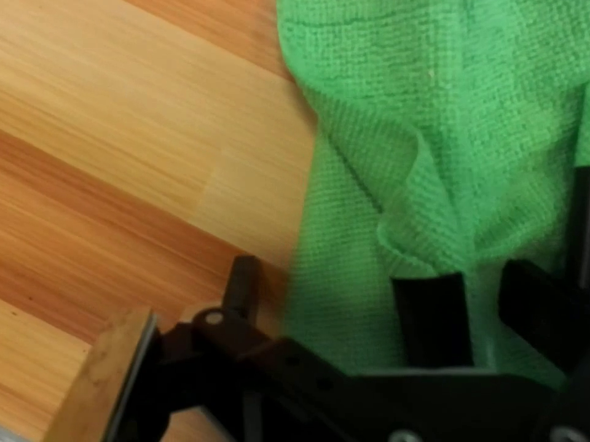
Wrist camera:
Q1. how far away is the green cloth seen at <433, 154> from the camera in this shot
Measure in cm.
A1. 13.6 centimeters

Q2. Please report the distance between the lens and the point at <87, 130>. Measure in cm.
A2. 16.4 centimeters

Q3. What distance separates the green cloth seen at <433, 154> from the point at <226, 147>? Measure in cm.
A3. 7.0 centimeters

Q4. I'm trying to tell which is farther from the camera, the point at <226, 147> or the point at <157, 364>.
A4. the point at <226, 147>

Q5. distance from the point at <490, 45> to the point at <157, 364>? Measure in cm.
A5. 13.2 centimeters

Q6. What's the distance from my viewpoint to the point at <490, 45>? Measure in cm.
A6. 13.9 centimeters

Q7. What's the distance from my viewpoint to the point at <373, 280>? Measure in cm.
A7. 15.1 centimeters

